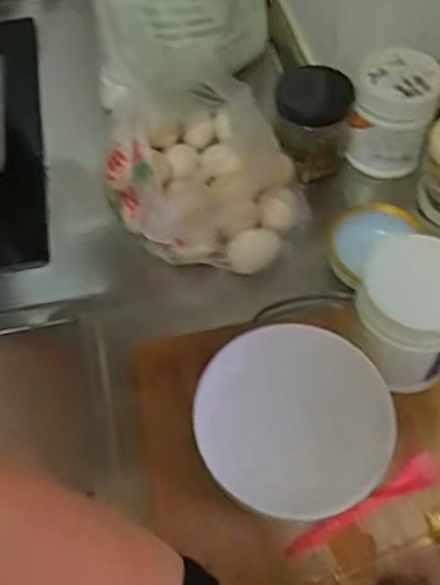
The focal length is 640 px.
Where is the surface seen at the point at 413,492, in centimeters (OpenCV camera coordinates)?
(15.2, 15.7, 51.7)

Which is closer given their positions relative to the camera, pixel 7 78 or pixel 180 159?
pixel 180 159

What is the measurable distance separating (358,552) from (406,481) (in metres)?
0.066

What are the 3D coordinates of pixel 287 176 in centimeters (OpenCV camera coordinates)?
(7.2, -12.4, 67.4)

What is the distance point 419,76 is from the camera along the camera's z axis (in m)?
0.616

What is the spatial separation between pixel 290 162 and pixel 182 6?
196mm

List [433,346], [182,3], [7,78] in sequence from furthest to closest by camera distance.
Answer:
[7,78], [182,3], [433,346]

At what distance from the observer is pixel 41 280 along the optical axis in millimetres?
649

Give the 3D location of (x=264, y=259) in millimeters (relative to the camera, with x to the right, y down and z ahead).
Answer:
(44, -33, 638)

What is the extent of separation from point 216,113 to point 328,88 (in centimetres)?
12.7

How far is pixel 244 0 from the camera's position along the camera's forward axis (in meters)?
0.668

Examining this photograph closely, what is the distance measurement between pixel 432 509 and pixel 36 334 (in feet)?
1.265

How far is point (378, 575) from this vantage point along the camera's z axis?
492mm

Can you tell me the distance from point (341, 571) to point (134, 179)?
39.1cm

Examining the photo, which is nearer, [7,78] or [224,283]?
[224,283]

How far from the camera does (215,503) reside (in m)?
0.527

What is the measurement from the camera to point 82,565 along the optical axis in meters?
0.270

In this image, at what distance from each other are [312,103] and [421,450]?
0.368m

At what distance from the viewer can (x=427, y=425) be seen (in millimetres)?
537

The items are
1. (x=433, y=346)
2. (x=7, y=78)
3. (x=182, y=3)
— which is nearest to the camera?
(x=433, y=346)

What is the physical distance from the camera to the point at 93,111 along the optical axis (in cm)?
94.6

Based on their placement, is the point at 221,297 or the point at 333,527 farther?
the point at 221,297

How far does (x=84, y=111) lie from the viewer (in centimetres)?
94.5
